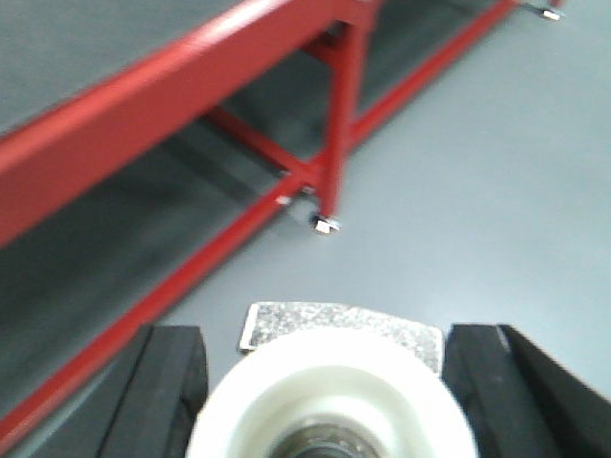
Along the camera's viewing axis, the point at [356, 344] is 10.9 cm out.
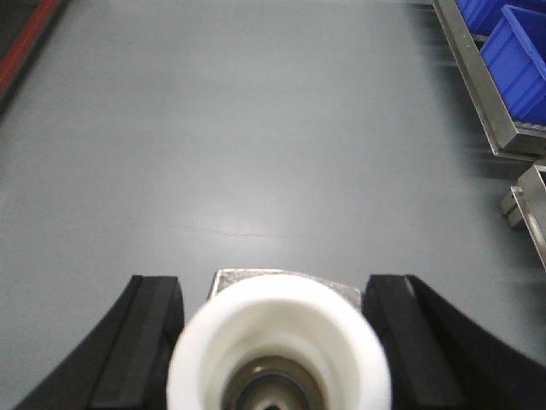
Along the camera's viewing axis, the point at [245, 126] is 160.7 cm out.
